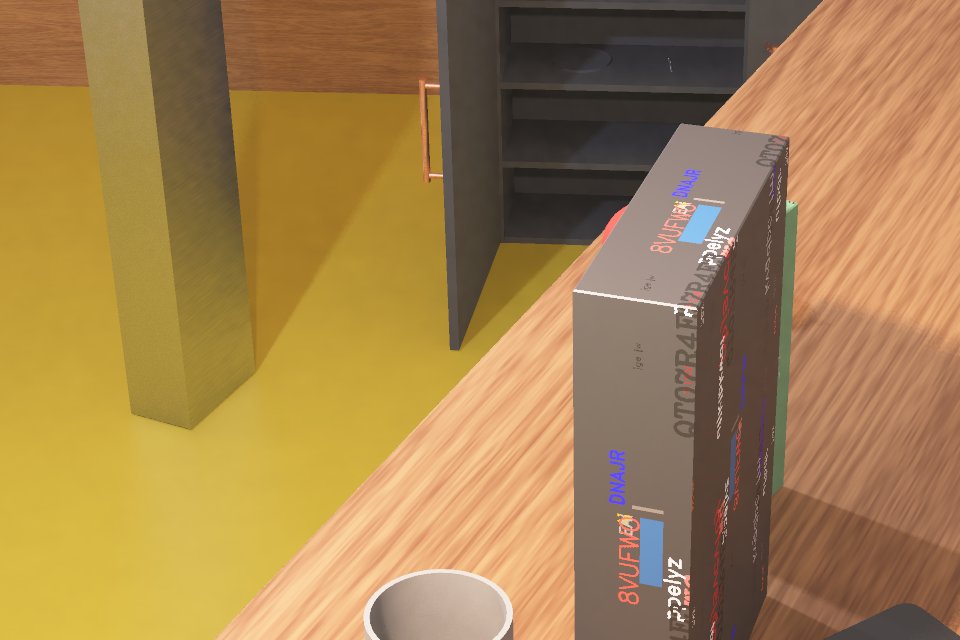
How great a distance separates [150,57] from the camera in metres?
2.71

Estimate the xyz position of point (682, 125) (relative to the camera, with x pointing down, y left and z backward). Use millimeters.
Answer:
(-100, -104, -1102)

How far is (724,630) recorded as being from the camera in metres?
1.12

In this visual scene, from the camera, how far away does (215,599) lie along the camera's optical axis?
8.731ft

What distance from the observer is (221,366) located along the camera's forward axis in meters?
3.03

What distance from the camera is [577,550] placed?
3.372ft

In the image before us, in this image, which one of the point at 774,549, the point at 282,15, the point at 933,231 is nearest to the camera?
the point at 774,549

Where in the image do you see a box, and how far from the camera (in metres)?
(680, 395), 0.964 metres

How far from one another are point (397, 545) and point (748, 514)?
0.24 m

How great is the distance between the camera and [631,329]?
0.96 meters

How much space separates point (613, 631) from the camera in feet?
3.43

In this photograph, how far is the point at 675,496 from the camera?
99.3cm

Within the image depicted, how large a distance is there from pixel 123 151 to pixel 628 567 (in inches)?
74.47

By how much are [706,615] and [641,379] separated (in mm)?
161

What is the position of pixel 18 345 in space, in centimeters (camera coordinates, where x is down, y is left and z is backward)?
(3.8, 69.1, -321.1)

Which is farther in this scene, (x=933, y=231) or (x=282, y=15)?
(x=282, y=15)

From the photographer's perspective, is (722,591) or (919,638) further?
(919,638)

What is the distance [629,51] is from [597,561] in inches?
96.07
